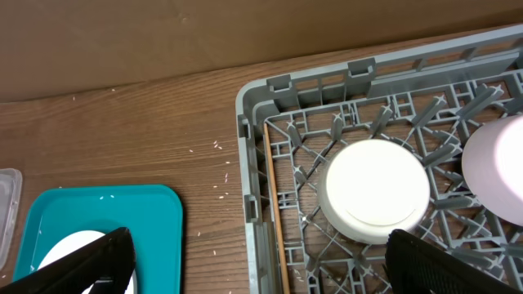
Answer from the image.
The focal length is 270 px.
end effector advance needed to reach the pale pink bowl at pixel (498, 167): 14.6 cm
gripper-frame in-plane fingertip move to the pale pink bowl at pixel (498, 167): right by 22.4 cm, down by 5.0 cm
